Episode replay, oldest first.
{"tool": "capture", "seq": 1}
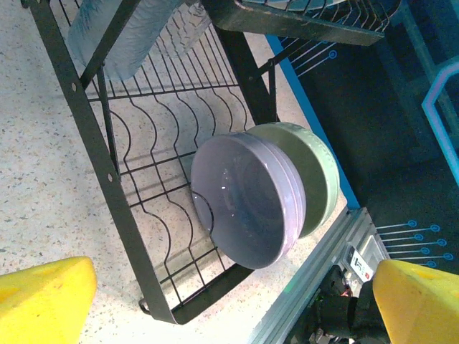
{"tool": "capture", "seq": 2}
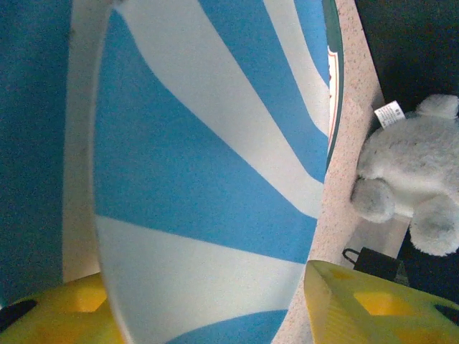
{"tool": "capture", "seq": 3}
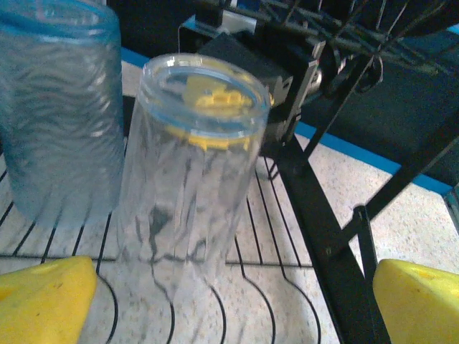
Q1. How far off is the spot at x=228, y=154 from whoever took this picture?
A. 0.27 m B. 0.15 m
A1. B

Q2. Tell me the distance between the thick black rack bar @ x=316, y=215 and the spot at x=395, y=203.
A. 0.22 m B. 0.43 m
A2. A

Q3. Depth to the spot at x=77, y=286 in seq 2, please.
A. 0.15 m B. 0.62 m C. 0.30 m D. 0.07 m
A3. D

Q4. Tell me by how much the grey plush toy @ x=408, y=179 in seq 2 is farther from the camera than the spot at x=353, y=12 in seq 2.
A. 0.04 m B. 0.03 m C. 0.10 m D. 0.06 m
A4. D

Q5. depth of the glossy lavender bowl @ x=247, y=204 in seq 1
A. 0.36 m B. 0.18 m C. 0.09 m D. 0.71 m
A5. A

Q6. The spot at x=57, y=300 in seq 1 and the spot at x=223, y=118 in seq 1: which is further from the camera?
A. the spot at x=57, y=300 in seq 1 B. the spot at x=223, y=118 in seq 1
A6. B

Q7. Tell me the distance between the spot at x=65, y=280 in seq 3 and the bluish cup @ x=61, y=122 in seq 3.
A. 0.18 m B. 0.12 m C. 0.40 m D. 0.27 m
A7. B

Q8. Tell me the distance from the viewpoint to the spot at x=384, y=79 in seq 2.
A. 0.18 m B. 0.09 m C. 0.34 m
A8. C

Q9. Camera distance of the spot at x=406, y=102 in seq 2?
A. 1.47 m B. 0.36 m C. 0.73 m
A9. B

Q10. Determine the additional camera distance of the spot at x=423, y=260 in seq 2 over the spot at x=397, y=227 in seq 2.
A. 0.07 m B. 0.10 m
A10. B

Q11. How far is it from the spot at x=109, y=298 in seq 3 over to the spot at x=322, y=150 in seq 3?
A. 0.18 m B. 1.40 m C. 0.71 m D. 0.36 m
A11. D

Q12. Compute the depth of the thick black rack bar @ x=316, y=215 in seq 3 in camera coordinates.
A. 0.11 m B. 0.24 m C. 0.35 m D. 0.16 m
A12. B

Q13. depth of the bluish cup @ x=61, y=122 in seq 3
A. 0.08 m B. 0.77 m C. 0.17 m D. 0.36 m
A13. C

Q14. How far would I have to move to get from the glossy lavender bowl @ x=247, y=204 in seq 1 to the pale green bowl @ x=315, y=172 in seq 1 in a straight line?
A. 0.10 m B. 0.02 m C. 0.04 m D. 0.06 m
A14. A

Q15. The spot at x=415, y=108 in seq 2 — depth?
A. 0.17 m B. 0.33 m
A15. B

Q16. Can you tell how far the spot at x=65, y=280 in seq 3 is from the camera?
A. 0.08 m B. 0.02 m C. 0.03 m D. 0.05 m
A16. A

